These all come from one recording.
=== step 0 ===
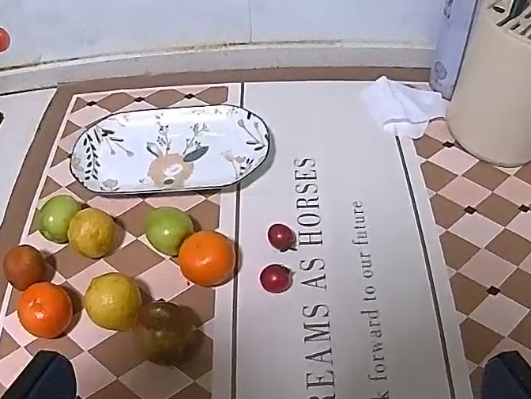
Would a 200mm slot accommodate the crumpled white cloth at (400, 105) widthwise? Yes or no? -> Yes.
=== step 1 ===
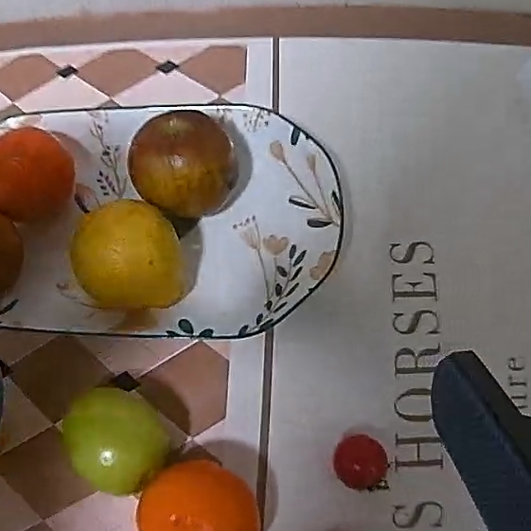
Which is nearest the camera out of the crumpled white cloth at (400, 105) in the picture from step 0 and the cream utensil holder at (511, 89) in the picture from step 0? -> The cream utensil holder is closest.
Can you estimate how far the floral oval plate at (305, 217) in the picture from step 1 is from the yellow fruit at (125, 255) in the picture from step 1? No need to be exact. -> Roughly 114mm in a straight line.
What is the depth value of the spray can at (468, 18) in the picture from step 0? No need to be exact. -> Close to 610mm.
